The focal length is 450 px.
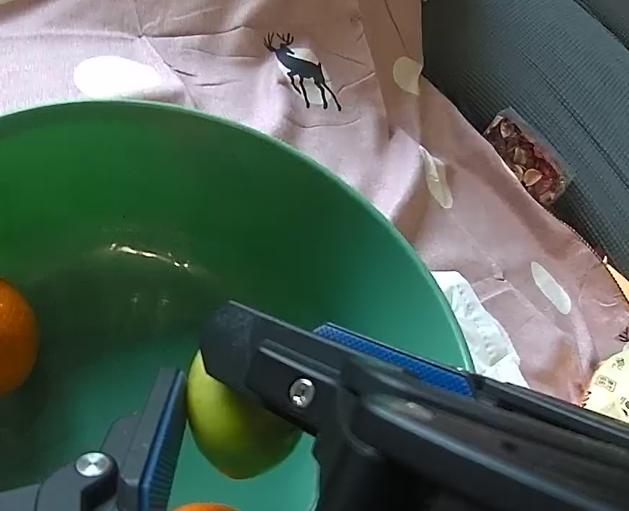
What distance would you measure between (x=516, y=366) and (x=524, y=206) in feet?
0.840

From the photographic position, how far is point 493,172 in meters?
0.498

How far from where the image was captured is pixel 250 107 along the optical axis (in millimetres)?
346

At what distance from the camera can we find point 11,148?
12.7 cm

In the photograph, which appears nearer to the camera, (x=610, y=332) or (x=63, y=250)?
(x=63, y=250)

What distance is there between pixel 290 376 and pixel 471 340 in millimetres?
237

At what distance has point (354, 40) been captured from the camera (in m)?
0.448

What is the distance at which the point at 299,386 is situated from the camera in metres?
0.075

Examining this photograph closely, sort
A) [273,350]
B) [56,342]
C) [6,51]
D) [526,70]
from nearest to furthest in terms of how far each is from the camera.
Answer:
[273,350] → [56,342] → [6,51] → [526,70]

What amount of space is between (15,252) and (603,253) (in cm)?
58.9

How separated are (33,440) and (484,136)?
0.540 meters

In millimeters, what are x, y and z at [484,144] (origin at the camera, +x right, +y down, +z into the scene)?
(209, -133, 502)

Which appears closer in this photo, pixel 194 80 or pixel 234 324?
pixel 234 324

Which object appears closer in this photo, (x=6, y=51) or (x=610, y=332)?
(x=6, y=51)

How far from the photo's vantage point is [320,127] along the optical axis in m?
0.385

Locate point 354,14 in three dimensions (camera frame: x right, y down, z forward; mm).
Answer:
(52, -268, 443)

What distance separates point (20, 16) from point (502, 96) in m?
0.543

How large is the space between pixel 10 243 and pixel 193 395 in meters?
0.103

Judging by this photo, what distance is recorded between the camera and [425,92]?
1.741 feet

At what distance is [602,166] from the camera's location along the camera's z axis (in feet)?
1.584

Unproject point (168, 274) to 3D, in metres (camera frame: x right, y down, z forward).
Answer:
(-0.064, 0.008, 0.189)

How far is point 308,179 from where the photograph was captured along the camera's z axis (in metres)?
0.181

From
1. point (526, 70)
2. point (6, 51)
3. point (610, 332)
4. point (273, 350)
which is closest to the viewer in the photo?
point (273, 350)
